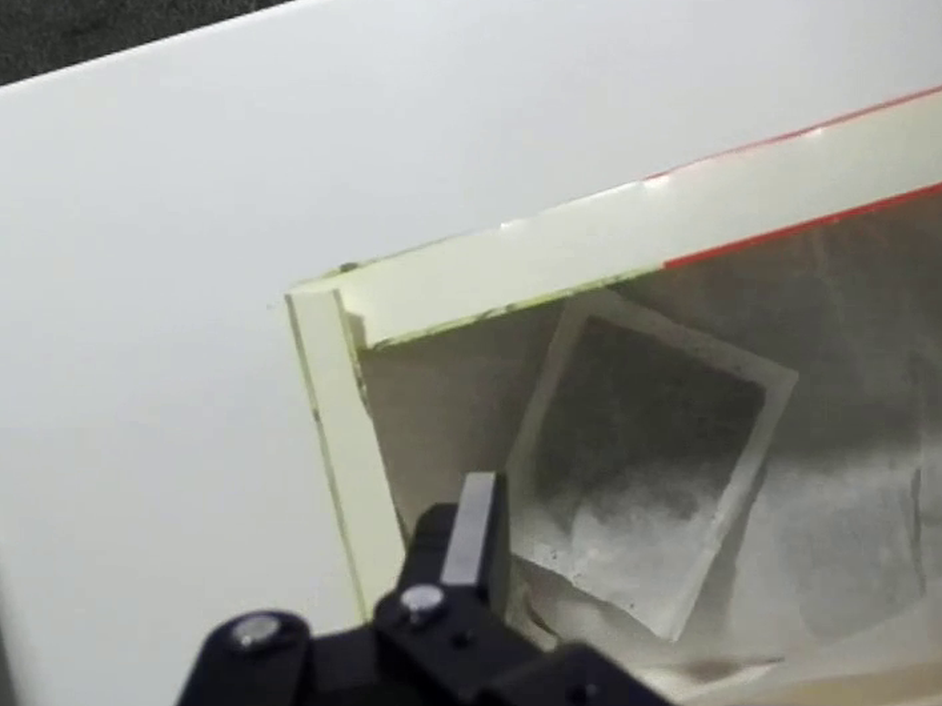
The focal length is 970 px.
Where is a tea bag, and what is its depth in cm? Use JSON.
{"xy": [653, 410], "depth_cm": 24.5}
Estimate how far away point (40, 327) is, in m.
0.389
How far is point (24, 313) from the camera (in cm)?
39.0
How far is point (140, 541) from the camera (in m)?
0.388
